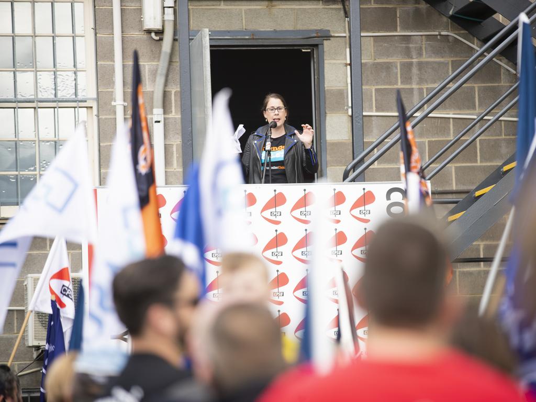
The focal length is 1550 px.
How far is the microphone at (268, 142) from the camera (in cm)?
1304.7
